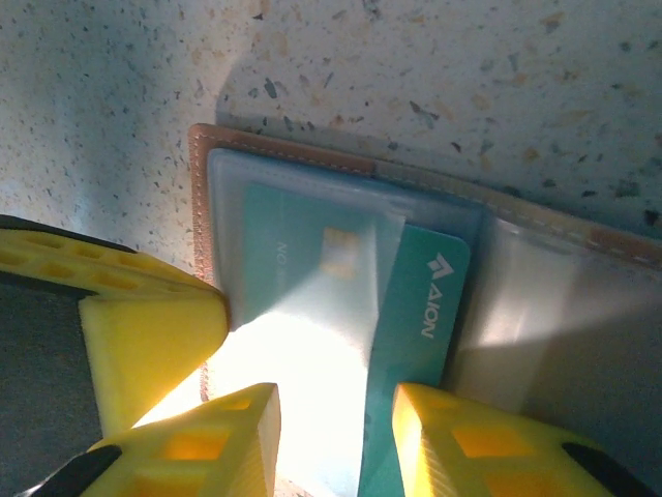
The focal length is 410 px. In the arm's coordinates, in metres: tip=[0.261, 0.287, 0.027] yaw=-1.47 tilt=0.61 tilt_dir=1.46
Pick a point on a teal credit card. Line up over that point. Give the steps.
Teal credit card: pixel (424, 301)
Spot straight below the gripper: (366, 375)
Gap right in the image ~ 0.014 m
Gap up in the image ~ 0.025 m
Image right, in the arm's axes = (cos(yaw), sin(yaw)) = (cos(-1.47), sin(-1.47)) = (0.101, -0.995)
Image up, in the arm's axes = (-sin(yaw), cos(yaw)) = (0.995, 0.101)
Move = gap right * image right + gap up * image up = 0.014 * (0.101, -0.995) + 0.025 * (0.995, 0.101) = (0.026, -0.011) m
New position = tip + move = (0.261, 0.287) + (0.026, -0.011) = (0.287, 0.276) m
Length of the move = sqrt(0.026**2 + (-0.011)**2) = 0.028 m
Already lined up (within 0.02 m)? 0.028 >= 0.02, so no
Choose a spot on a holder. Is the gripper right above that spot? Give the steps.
Holder: pixel (198, 208)
Spot straight below the gripper: (366, 375)
Gap right in the image ~ -0.064 m
Gap up in the image ~ 0.035 m
Image right, in the arm's axes = (cos(yaw), sin(yaw)) = (cos(-1.47), sin(-1.47)) = (0.101, -0.995)
Image up, in the arm's axes = (-sin(yaw), cos(yaw)) = (0.995, 0.101)
Move = gap right * image right + gap up * image up = -0.064 * (0.101, -0.995) + 0.035 * (0.995, 0.101) = (0.028, 0.067) m
New position = tip + move = (0.261, 0.287) + (0.028, 0.067) = (0.289, 0.354) m
Length of the move = sqrt(0.028**2 + 0.067**2) = 0.073 m
Lined up (within 0.02 m)? 0.073 >= 0.02, so no
